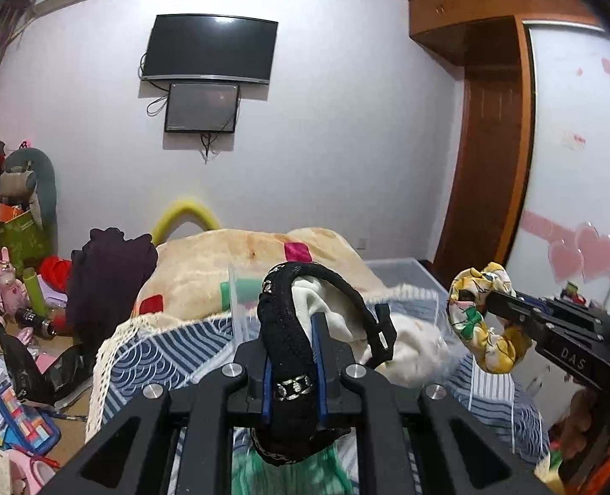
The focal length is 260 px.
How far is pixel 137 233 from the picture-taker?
1351 millimetres

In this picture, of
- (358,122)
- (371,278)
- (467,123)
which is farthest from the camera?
(467,123)

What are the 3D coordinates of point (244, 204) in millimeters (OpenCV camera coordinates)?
(-369, -266, 1552)

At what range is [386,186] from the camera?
189.2cm

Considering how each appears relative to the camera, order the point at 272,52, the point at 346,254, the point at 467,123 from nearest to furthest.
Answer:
the point at 346,254, the point at 272,52, the point at 467,123

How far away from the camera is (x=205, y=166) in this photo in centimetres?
137.4

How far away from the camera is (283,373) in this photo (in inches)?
3.37

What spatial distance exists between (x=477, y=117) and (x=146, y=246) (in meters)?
2.490

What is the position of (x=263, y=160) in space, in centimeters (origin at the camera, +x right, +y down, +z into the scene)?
(-24.3, -52.6, 149.2)

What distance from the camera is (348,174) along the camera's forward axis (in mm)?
1738

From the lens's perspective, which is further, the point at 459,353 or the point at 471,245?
the point at 471,245

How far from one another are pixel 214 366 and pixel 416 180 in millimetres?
2137

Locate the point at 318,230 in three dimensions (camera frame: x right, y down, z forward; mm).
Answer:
(50, -64, 999)

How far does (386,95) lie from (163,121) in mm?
1493

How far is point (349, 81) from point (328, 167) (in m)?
0.628

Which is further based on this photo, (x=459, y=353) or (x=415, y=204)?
(x=415, y=204)

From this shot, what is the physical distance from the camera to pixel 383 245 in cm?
211.5

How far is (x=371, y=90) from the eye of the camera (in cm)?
154.7

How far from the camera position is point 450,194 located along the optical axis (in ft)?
6.790

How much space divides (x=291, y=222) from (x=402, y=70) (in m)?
1.472

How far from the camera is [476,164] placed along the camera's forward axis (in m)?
1.773

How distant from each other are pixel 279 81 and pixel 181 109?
0.598 metres

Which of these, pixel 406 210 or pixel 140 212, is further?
pixel 406 210
